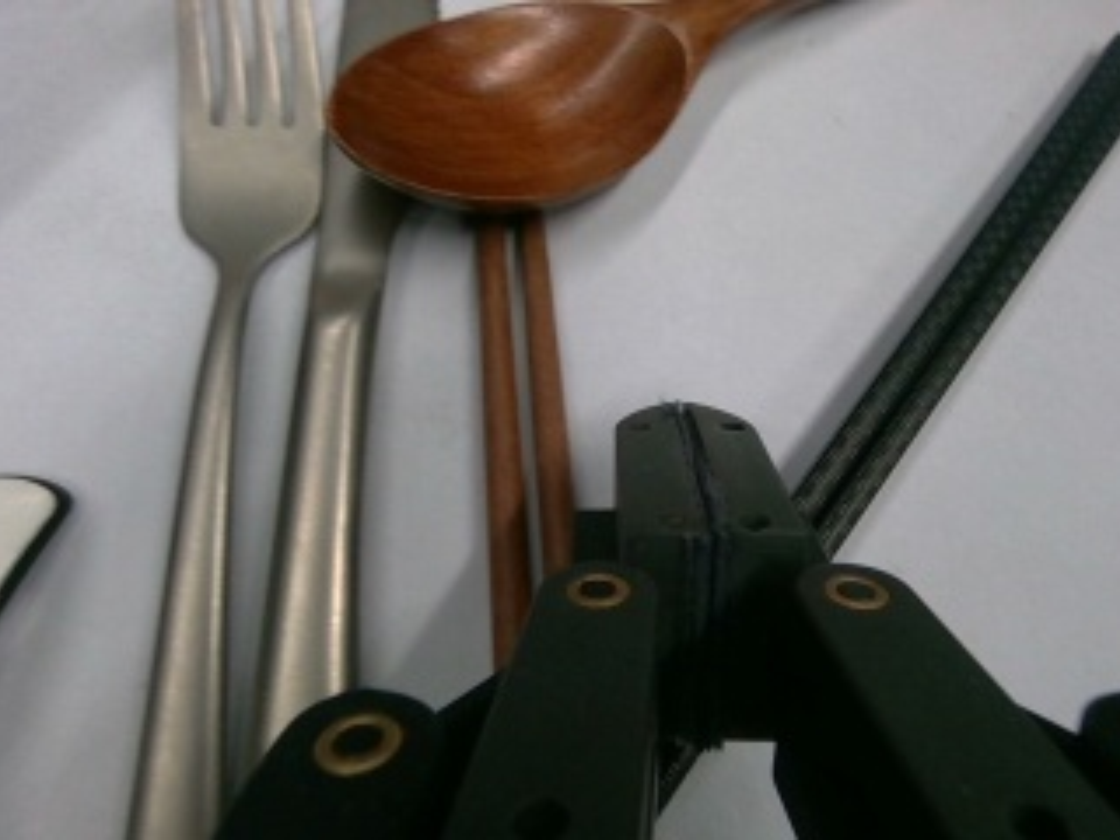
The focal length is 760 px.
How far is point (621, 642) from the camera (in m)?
0.06
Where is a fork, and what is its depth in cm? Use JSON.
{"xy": [250, 124], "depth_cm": 13.3}
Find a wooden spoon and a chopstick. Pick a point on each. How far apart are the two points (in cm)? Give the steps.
Wooden spoon: pixel (502, 110), depth ≈ 12.3 cm
Chopstick: pixel (838, 491), depth ≈ 12.2 cm
Difference across the image ≈ 8.2 cm
Depth difference = 12.3 − 12.2 = 0.1 cm
Straight-line distance = √(difference across the image² + depth difference²) = √(8.2² + 0.1²) = 8.2 cm
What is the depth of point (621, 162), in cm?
12.9
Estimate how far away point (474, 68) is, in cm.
12.3
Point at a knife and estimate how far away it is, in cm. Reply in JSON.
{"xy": [306, 673], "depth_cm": 10.0}
